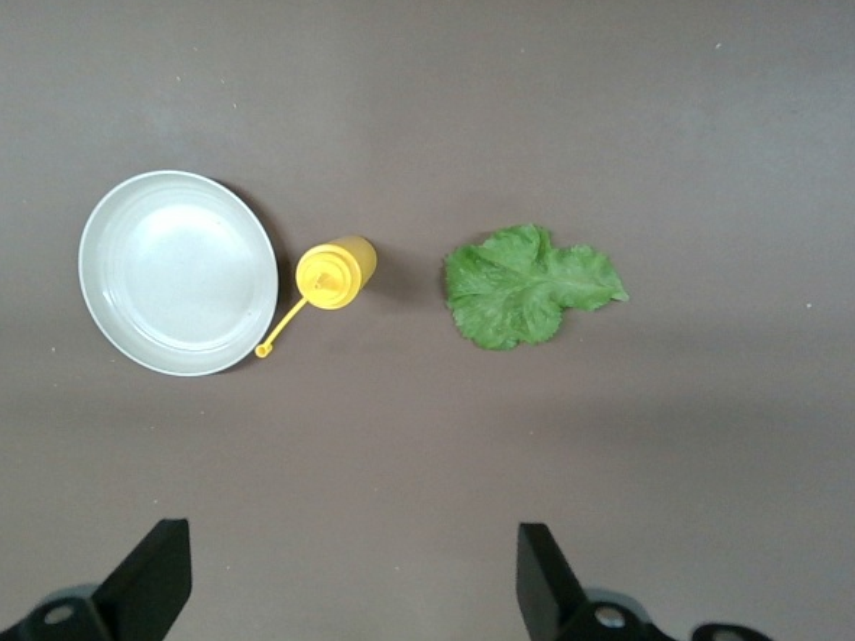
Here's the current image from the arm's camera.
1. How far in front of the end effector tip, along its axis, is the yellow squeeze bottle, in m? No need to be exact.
0.24 m
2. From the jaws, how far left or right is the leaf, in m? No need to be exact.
right by 0.12 m
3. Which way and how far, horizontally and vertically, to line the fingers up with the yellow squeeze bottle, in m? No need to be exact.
left by 0.03 m, up by 0.08 m
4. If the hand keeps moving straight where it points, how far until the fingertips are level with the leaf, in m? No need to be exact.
0.37 m
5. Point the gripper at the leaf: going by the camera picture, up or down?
up
